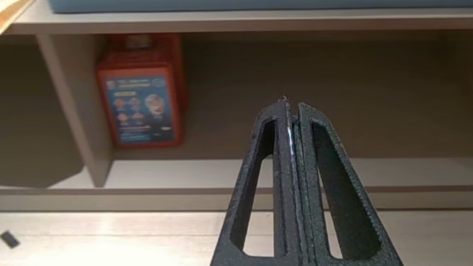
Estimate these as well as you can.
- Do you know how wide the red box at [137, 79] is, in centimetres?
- It's about 14.1 centimetres across.
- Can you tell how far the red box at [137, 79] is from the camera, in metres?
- Roughly 0.824 metres.
